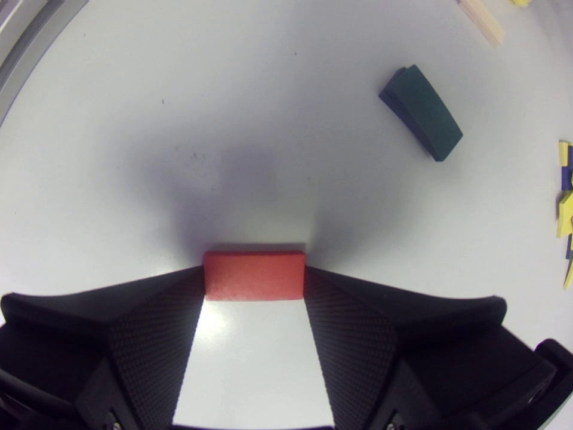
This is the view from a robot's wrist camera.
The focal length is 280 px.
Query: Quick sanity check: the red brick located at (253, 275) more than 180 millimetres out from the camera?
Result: No
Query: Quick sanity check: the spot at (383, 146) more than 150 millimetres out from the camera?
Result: No
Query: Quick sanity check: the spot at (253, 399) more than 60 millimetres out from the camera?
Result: Yes
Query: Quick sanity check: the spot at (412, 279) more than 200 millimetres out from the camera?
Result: No
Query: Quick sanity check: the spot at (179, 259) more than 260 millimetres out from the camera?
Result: No
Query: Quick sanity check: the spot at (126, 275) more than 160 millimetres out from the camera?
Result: No
